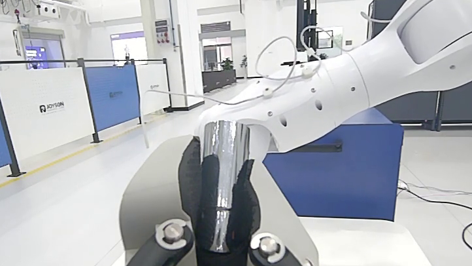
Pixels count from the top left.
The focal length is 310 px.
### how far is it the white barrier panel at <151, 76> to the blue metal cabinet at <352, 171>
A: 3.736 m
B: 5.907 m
B

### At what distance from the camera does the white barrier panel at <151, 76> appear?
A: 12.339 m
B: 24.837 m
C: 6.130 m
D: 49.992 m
C

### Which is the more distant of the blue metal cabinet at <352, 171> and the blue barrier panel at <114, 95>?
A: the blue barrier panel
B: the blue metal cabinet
A

